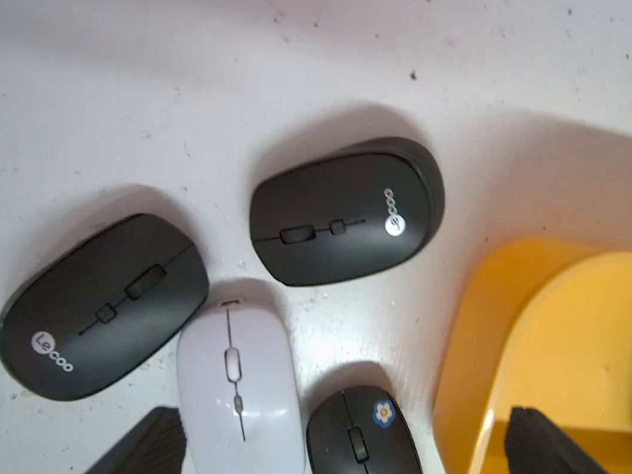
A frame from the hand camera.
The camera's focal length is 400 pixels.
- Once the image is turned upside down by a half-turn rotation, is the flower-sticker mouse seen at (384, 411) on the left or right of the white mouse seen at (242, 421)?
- left
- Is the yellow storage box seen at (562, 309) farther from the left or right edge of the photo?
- left
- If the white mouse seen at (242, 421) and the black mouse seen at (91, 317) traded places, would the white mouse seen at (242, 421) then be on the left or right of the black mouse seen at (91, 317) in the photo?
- left
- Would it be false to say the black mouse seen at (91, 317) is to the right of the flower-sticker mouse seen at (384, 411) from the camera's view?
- yes
